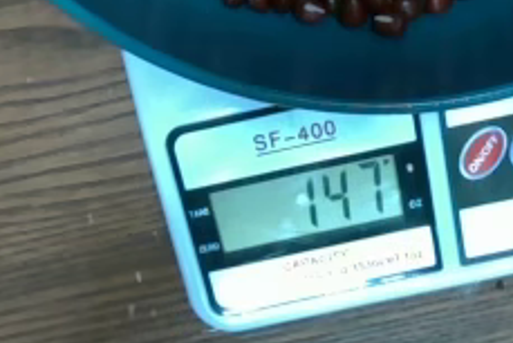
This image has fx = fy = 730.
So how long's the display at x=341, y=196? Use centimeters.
5.2 cm
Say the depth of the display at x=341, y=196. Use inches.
8.1 in
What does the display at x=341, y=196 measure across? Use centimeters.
1.7 cm
